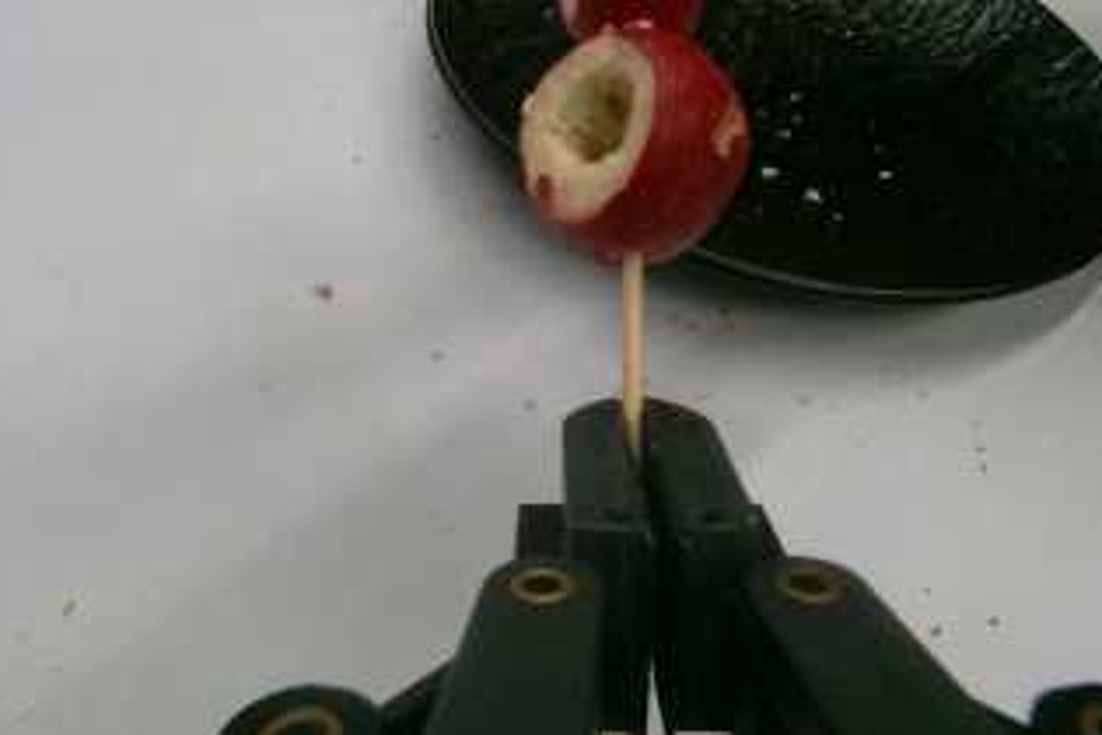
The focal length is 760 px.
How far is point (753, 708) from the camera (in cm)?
7.3
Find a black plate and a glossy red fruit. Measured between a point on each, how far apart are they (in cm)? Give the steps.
Black plate: pixel (942, 117), depth: about 23.0 cm
Glossy red fruit: pixel (631, 113), depth: about 8.9 cm
Offset in the image plane: about 12.3 cm
Depth offset = 23.0 - 8.9 = 14.1 cm
Straight-line distance = sqrt(offset in the image plane^2 + depth offset^2) = sqrt(12.3^2 + 14.1^2) = 18.7 cm
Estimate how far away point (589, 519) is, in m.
0.079
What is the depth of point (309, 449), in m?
0.153
